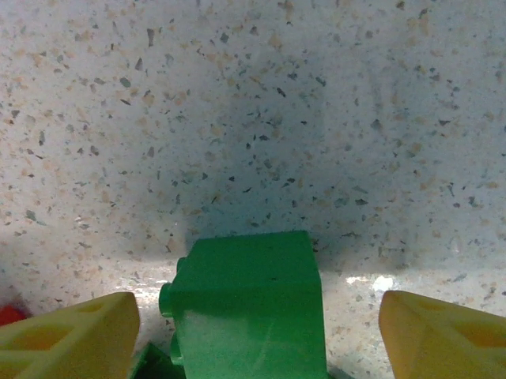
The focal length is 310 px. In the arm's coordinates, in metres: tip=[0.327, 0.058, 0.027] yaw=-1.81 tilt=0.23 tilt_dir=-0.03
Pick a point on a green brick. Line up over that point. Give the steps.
Green brick: pixel (249, 304)
Going straight down, the gripper lands at: (258, 307)
Gap right in the image ≈ -0.002 m
Gap up in the image ≈ 0.010 m
Image right, in the arm's axes = (cos(yaw), sin(yaw)) = (cos(-1.81), sin(-1.81)) = (-0.237, -0.972)
Image up, in the arm's axes = (-sin(yaw), cos(yaw)) = (0.972, -0.237)
Move = gap right × image right + gap up × image up = -0.002 × (-0.237, -0.972) + 0.010 × (0.972, -0.237) = (0.010, 0.000) m
Target = tip + move = (0.327, 0.058) + (0.010, 0.000) = (0.337, 0.058) m
Length of the move = √(0.010² + 0.000²) = 0.010 m
Already lined up (within 0.02 m)? 0.010 < 0.02, so yes
